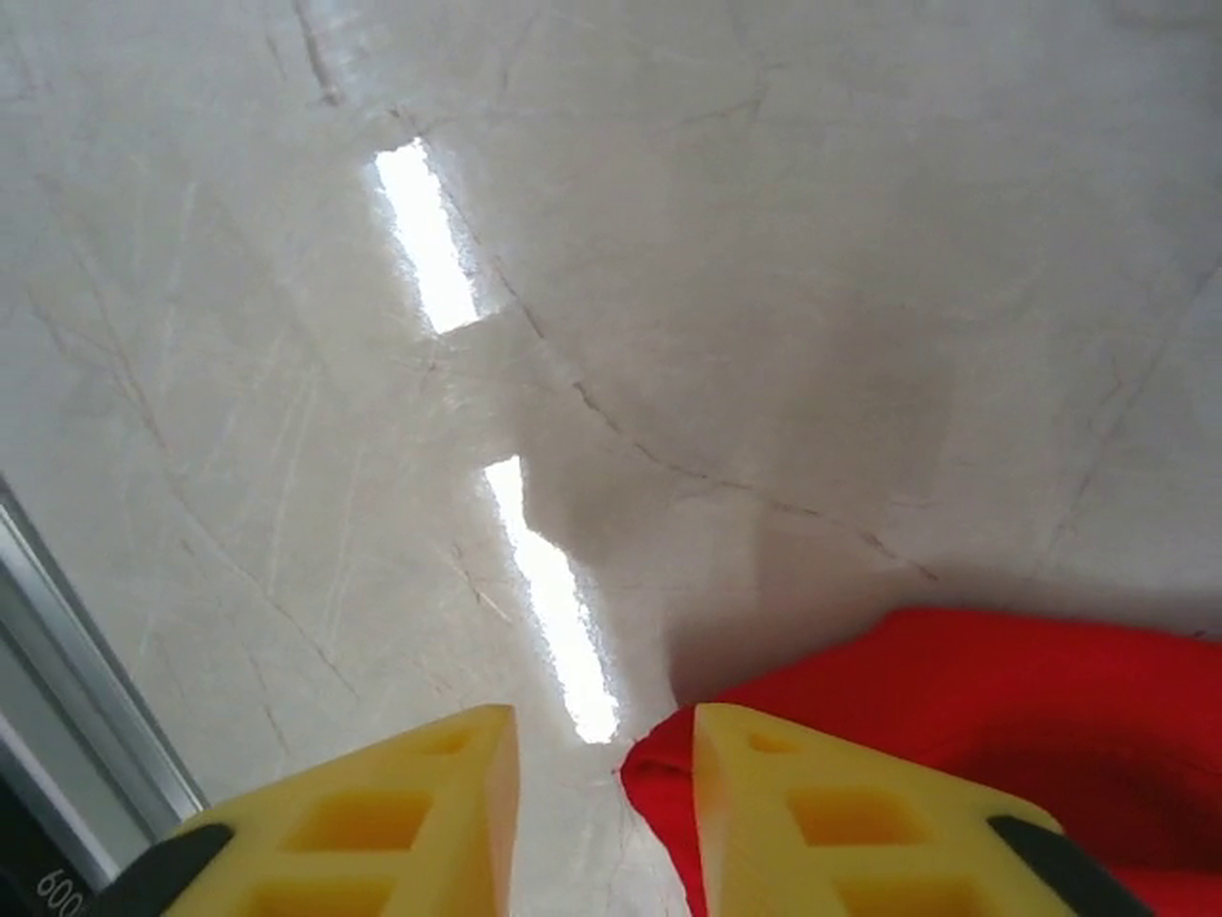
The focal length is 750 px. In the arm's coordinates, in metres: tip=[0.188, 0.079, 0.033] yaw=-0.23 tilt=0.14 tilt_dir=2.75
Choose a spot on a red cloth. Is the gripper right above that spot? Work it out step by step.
Red cloth: pixel (1093, 721)
Going straight down, the gripper lands at: (624, 638)
Offset right in the image ~ 0.057 m
Offset up in the image ~ 0.006 m (measured in the arm's xy plane; from this camera angle, the point appears below the landing spot)
Image right, in the arm's axes = (cos(yaw), sin(yaw)) = (cos(-0.23), sin(-0.23)) = (0.974, -0.228)
Image up, in the arm's axes = (-sin(yaw), cos(yaw)) = (0.228, 0.974)
Move = offset right * image right + offset up * image up = 0.057 * (0.974, -0.228) + 0.006 * (0.228, 0.974) = (0.057, -0.007) m
Target = tip + move = (0.188, 0.079) + (0.057, -0.007) = (0.245, 0.072) m
Distance to move = sqrt(0.057**2 + (-0.007)**2) = 0.057 m
Lined up (within 0.02 m)? 0.057 >= 0.02, so no
